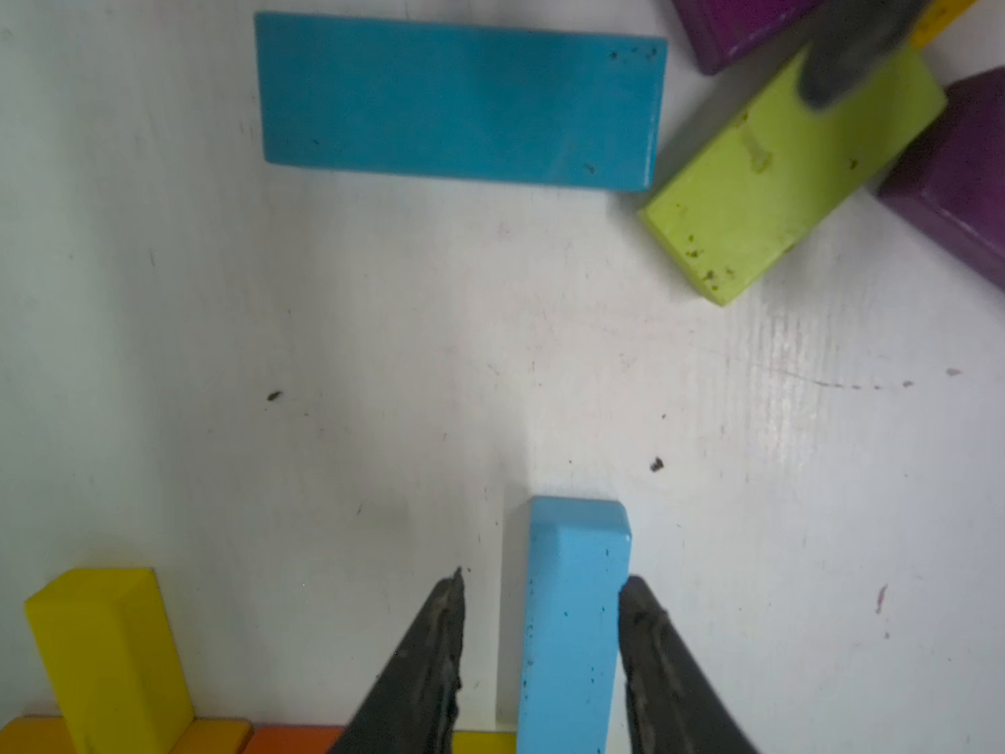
Query: What's the camera's distance to the yellow block near x=98, y=620, in centimetres?
Result: 14.0 cm
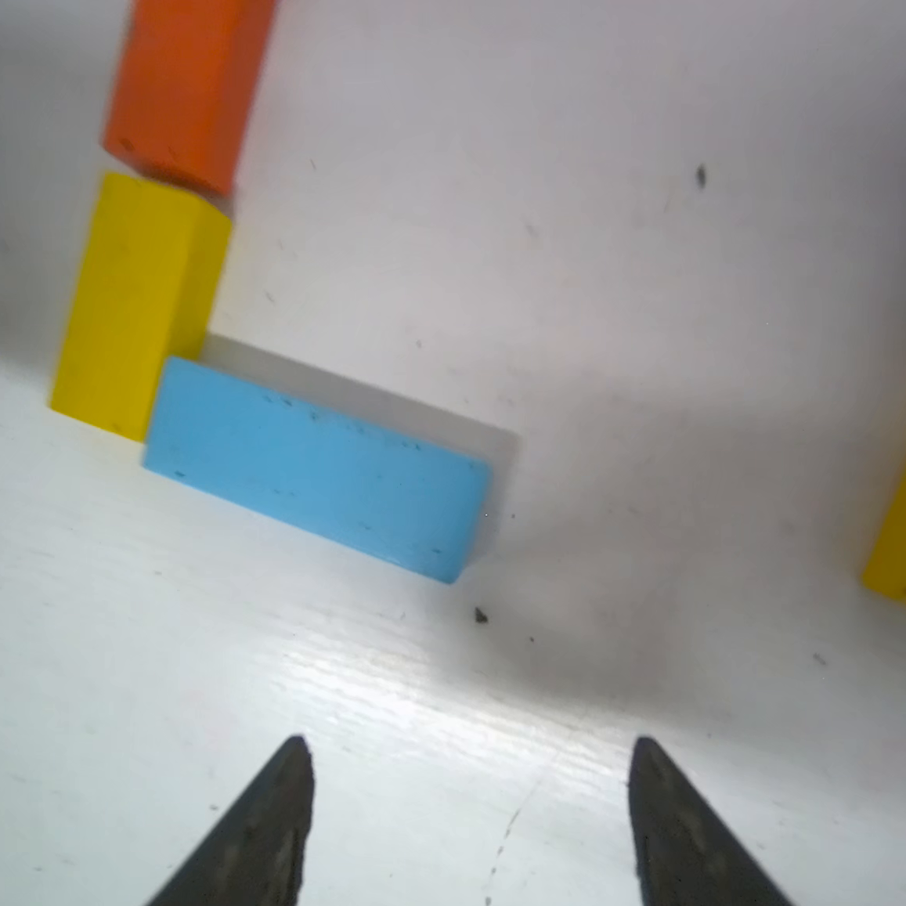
Query: What's the camera's distance to the light blue block near x=369, y=487, in centimetres?
Result: 12.8 cm
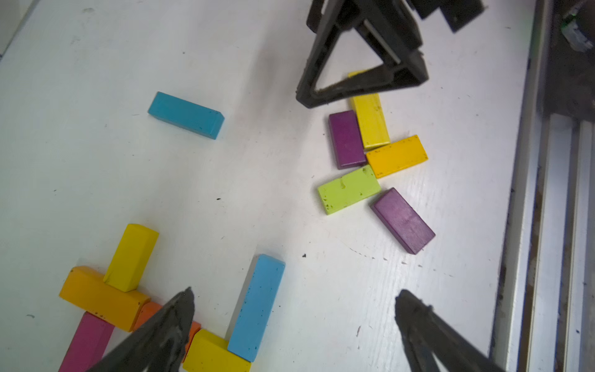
Query: What's the camera's distance to the yellow block near x=110, y=304, in centimetres?
Result: 21.4 cm
